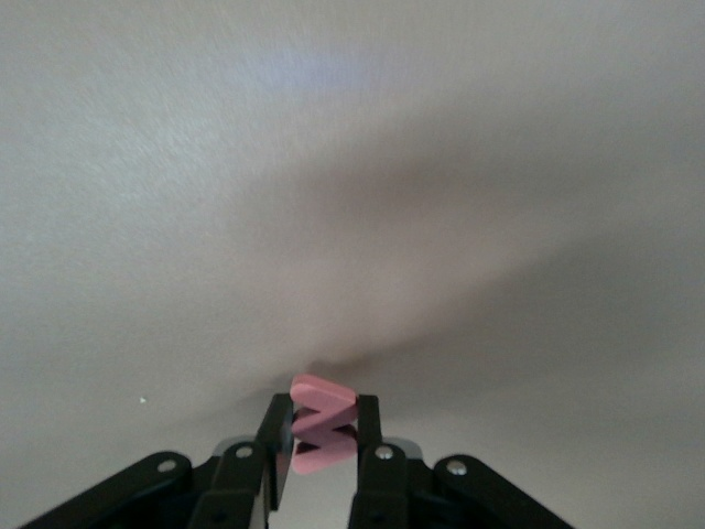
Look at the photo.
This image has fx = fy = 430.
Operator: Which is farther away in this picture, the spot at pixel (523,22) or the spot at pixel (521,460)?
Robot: the spot at pixel (521,460)
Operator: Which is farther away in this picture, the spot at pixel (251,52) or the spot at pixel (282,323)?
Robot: the spot at pixel (282,323)
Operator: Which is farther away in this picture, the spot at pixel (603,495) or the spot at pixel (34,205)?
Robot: the spot at pixel (603,495)
